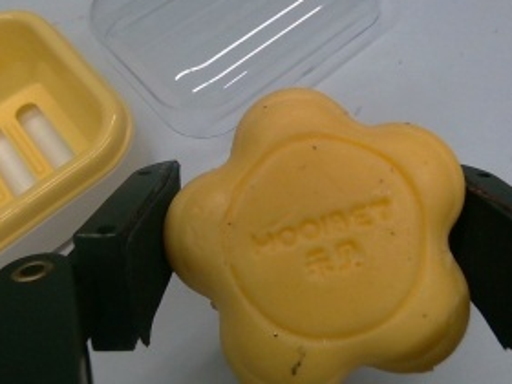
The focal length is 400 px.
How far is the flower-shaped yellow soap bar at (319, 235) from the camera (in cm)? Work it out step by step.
Physical size ≈ 5.4 cm
Opposite edges: (166, 241), (448, 231)
Apparent size = √((448 − 166)² + (241 − 231)²) = 282 px
Depth = focal length × physical size / apparent size = 400 × 5.4 / 282 = 7.7 cm
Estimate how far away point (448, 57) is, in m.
0.19
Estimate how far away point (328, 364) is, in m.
0.07
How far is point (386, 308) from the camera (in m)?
0.07
